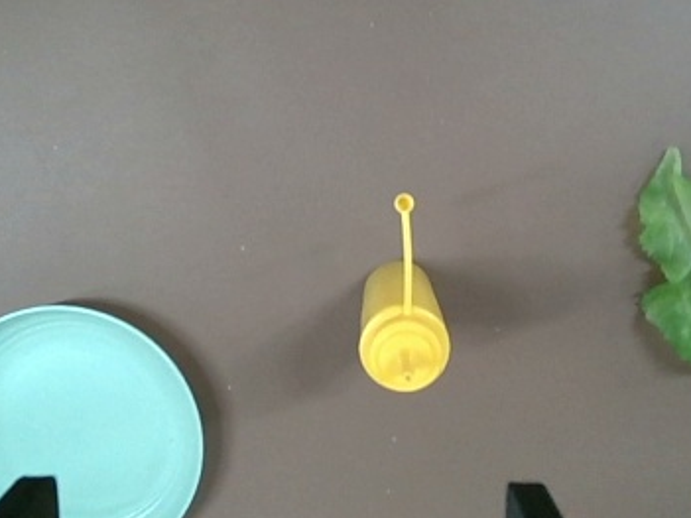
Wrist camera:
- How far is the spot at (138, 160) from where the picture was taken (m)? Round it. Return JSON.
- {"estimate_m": 0.54}
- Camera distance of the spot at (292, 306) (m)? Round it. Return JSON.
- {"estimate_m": 0.55}
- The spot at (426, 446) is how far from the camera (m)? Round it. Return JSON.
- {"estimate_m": 0.56}
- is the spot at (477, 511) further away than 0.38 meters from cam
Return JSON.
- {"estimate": true}
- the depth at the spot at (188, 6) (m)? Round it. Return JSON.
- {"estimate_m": 0.52}
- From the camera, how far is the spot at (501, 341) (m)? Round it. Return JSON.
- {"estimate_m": 0.55}
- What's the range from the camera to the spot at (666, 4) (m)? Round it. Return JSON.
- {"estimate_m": 0.50}
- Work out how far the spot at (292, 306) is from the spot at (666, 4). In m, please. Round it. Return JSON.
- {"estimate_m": 0.33}
